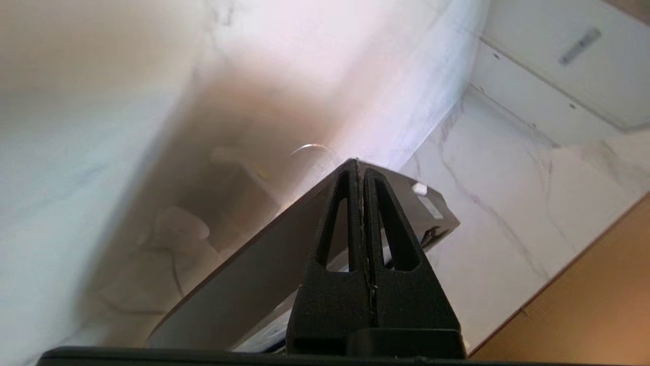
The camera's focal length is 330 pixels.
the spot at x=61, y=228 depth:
20.8 centimetres
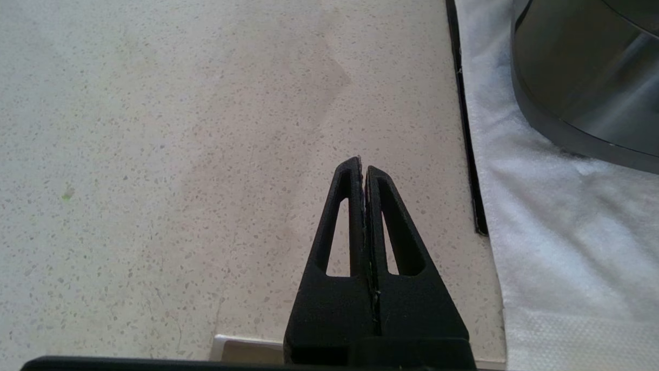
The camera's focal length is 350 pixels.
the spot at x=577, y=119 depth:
28.7 centimetres
